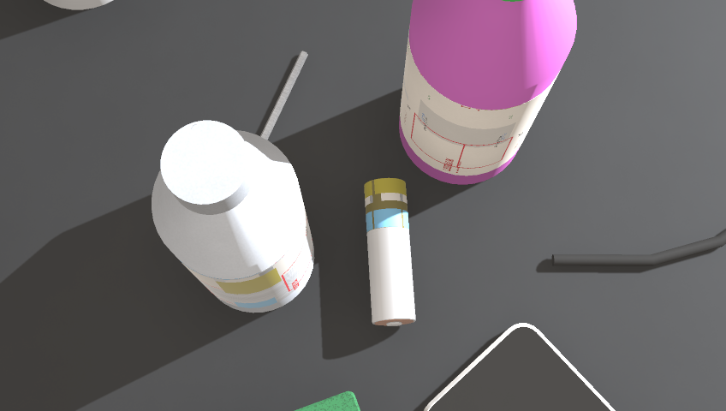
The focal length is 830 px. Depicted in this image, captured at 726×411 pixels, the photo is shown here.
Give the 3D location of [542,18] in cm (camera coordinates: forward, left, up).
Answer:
(30.1, -6.5, 6.8)

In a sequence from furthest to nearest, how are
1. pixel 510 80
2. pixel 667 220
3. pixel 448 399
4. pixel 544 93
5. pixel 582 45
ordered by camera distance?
pixel 582 45 > pixel 667 220 > pixel 448 399 > pixel 544 93 > pixel 510 80

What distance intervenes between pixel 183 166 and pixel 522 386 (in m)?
0.203

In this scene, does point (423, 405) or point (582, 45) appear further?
point (582, 45)

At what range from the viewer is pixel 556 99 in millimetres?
442

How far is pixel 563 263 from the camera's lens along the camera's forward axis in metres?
0.412

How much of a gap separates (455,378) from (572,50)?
189 millimetres

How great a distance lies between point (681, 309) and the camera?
1.348ft

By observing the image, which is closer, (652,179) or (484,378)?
(484,378)

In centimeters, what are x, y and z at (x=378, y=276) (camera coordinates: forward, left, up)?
(39.6, -0.8, -3.4)

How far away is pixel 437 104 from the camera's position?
345 mm

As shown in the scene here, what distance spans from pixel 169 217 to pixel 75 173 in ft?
0.487

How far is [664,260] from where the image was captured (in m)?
0.413

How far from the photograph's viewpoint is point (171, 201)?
11.81 inches

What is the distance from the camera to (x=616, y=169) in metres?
0.431

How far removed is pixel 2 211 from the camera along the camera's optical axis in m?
0.425

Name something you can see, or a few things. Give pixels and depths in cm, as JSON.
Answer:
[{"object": "bottle", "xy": [234, 215], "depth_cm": 29.4}]

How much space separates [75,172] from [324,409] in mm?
183
